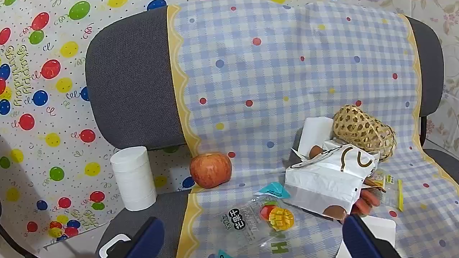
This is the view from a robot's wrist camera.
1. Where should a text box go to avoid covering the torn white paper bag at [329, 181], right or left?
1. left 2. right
1
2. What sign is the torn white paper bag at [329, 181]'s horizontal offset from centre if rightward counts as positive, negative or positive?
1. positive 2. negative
1
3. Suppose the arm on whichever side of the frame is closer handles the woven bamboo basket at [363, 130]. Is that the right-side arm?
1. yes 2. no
1
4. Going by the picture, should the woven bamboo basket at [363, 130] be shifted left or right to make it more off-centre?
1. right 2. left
1
